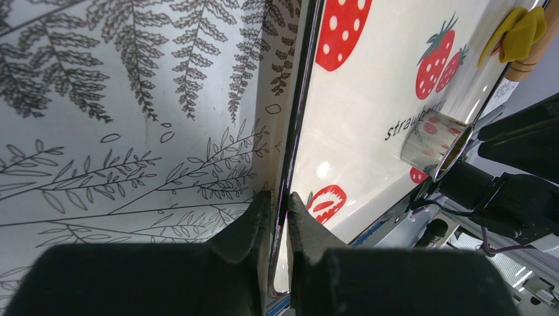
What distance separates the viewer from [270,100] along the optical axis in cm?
11.6

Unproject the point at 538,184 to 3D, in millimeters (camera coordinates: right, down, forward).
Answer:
(341, 31, 371)

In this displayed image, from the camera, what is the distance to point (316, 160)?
160mm

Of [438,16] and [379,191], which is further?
[379,191]

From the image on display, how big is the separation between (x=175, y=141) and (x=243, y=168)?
38mm

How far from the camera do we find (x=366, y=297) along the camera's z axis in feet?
0.100

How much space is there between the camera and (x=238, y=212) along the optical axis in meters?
0.142

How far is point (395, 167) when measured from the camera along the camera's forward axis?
0.899 feet

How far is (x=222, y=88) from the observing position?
0.097 m

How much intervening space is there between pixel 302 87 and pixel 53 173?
0.084 m

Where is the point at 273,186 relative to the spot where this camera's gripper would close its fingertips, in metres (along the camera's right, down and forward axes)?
(-0.002, -0.005, -0.001)

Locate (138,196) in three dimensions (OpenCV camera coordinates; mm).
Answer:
(-49, 12, 97)

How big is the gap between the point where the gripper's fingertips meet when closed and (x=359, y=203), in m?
0.131

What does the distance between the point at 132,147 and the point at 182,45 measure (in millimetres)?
34

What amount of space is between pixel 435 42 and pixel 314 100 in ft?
0.376

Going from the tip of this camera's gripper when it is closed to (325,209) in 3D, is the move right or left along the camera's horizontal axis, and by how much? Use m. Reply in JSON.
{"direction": "right", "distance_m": 0.035}

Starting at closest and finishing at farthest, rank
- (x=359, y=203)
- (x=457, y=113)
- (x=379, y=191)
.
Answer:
(x=359, y=203)
(x=379, y=191)
(x=457, y=113)

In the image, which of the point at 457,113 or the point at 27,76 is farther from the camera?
the point at 457,113

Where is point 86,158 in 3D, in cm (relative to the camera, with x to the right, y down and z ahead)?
(-5.5, -0.1, 7.9)

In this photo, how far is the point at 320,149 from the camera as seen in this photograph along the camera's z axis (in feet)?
0.510

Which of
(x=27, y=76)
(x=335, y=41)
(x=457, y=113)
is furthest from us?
(x=457, y=113)

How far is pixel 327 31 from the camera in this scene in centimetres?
11.1

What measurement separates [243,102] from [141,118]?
0.037 m

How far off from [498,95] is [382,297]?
590 mm

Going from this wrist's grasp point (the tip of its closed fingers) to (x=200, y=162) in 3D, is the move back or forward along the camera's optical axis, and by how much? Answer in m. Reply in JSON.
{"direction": "back", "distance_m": 0.041}

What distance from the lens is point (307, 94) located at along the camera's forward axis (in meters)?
0.124

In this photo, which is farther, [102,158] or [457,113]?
[457,113]
